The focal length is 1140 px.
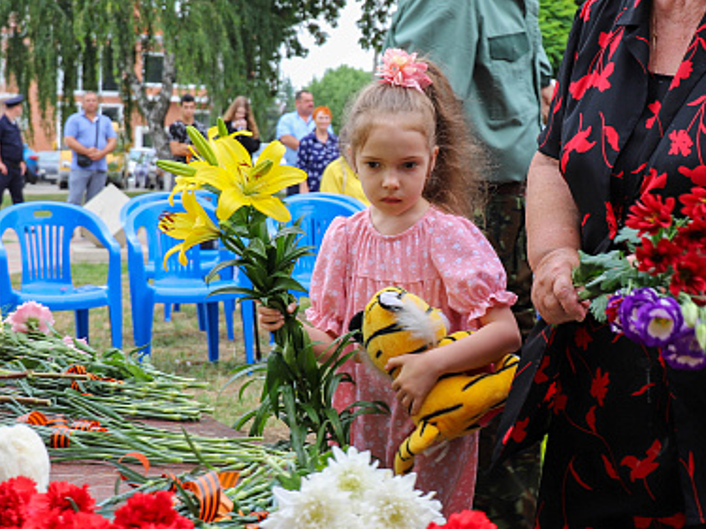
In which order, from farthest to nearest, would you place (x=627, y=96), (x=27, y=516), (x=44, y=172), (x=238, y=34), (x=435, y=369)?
(x=44, y=172) → (x=238, y=34) → (x=435, y=369) → (x=627, y=96) → (x=27, y=516)

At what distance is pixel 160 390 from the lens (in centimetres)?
351

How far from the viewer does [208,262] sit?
6921mm

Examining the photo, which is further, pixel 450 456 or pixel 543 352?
pixel 450 456

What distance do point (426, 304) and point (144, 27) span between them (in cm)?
1670

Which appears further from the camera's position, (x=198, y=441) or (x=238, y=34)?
(x=238, y=34)

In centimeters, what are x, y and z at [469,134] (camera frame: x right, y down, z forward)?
(31, -34, 301)

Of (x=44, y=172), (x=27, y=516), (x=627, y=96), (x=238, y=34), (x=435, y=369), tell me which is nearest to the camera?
(x=27, y=516)

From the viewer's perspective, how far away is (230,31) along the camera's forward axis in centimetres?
1886

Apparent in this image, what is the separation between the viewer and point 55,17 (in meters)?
18.5

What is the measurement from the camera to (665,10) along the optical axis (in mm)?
2172

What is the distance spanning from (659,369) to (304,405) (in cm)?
66

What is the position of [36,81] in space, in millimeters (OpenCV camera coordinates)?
(-5414, -3122, 19263)

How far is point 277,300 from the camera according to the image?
2141 millimetres

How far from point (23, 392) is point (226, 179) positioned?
4.82ft

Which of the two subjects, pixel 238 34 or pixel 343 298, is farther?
pixel 238 34

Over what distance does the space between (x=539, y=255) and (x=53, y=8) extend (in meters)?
17.5

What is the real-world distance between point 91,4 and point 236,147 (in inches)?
670

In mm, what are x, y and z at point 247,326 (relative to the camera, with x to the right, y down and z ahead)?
(-623, 365, 6753)

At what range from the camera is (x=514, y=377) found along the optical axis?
2380mm

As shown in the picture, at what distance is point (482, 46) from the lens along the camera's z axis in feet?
10.2

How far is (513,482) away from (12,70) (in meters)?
17.5

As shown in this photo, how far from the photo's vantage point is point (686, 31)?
83.1 inches
